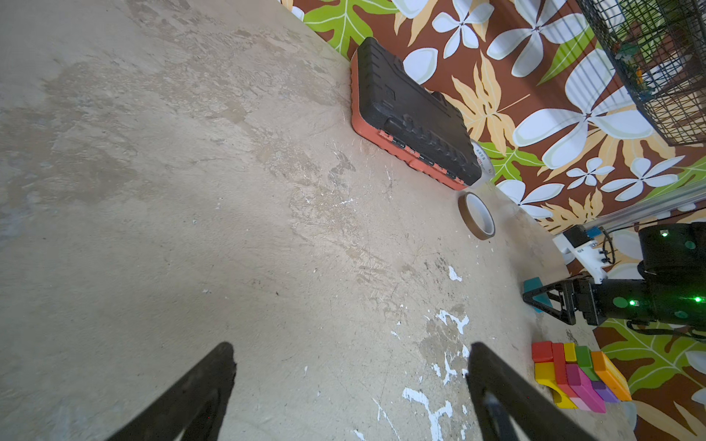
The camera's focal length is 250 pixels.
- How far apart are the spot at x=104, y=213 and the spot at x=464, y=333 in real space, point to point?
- 38.5 cm
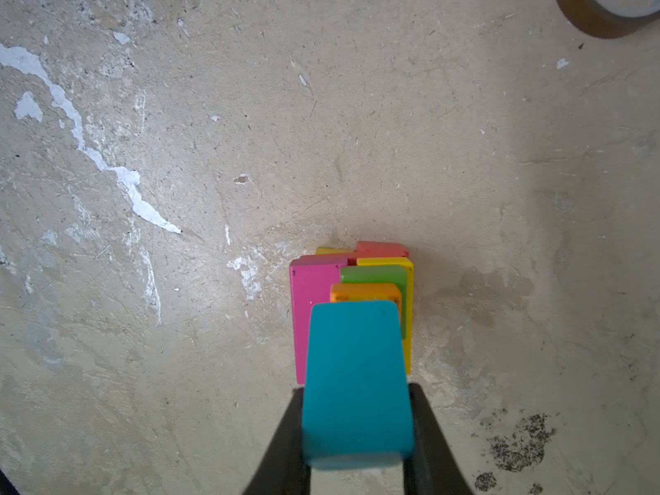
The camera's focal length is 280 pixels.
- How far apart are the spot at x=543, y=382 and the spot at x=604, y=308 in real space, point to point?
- 7.3 cm
